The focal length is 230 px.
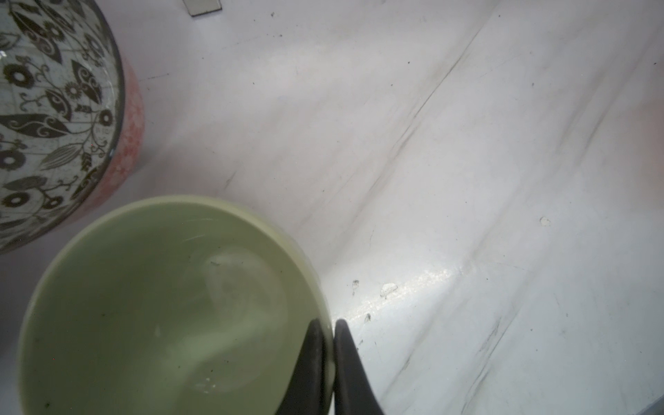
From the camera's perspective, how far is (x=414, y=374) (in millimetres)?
168

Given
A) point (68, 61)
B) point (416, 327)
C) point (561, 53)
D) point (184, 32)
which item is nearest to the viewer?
point (68, 61)

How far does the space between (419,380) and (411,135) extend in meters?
0.166

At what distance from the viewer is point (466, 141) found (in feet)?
0.576

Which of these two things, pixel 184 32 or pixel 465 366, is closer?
pixel 184 32

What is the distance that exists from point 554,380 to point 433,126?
213 mm

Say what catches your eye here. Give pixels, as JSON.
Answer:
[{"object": "pale green bowl", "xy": [162, 305]}]

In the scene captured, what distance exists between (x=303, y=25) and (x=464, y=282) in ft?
0.680

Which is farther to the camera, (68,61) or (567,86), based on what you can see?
(567,86)

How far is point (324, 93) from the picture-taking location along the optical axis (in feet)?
0.524

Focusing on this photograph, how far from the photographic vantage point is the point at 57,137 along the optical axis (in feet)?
0.248

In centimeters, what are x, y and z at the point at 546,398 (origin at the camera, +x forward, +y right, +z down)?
(18.5, 17.3, 14.6)

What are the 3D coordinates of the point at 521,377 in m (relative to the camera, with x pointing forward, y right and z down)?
(0.181, 0.150, 0.128)

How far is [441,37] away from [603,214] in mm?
192

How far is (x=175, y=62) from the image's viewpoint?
5.74 inches

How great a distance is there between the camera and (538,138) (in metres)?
0.185

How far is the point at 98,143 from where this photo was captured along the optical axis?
0.086 metres

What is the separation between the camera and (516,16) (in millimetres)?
183
